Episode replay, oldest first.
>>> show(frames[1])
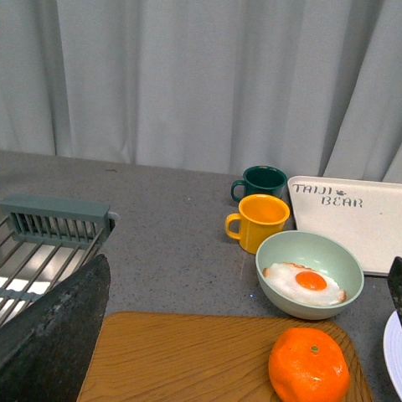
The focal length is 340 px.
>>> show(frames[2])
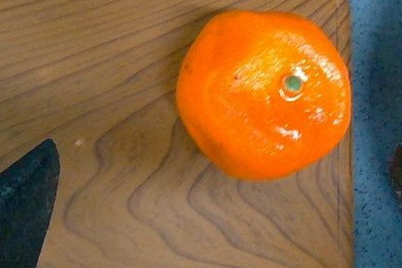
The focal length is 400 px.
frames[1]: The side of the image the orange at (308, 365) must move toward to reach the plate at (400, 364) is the right.
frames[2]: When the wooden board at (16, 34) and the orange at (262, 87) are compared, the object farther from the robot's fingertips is the wooden board.
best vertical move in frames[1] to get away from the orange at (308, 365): up
